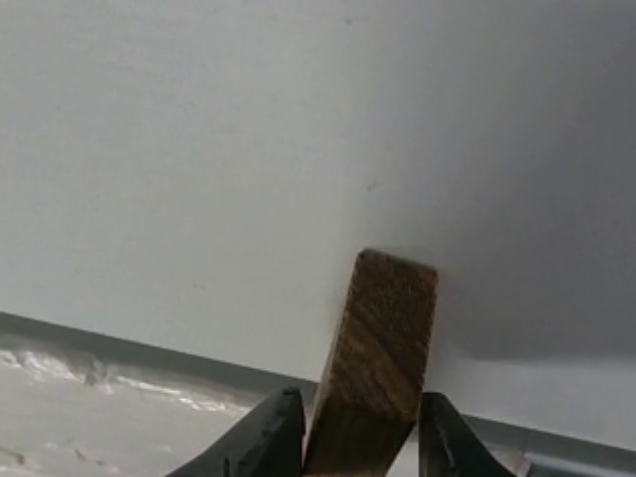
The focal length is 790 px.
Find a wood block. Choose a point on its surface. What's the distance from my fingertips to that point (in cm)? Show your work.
Where the fingertips would meet: at (357, 408), depth ≈ 14.9 cm
Wood block: at (373, 383), depth ≈ 13.2 cm
Forward = object depth − fingertip depth = 13.2 − 14.9 = -1.7 cm
Right of the fingertips ≈ 0.3 cm
Down from the fingertips ≈ -0.6 cm
Straight-line distance = √(forward² + right² + down²) = √((-1.7)² + 0.3² + (-0.6)²) = 1.8 cm
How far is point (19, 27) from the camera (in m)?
0.109
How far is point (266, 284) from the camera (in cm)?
15.0
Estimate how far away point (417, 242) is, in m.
0.131
